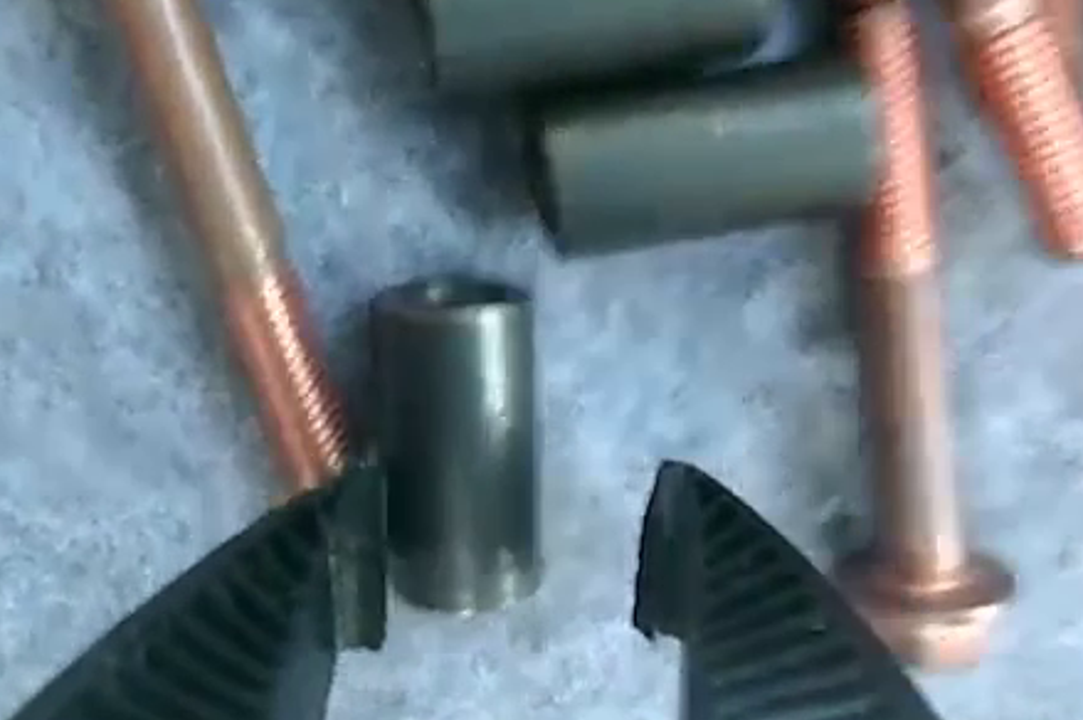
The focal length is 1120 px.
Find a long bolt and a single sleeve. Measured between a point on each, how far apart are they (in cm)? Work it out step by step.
Long bolt: pixel (198, 126), depth ≈ 11.0 cm
Single sleeve: pixel (460, 422), depth ≈ 11.7 cm
Difference across the image ≈ 3.9 cm
Depth difference = 11.7 - 11.0 = 0.7 cm
Total distance = sqrt(difference across the image^2 + depth difference^2) = sqrt(3.9^2 + 0.7^2) = 4.0 cm
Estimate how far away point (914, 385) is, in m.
0.122
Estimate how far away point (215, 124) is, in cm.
11.0
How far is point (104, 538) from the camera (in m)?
0.126
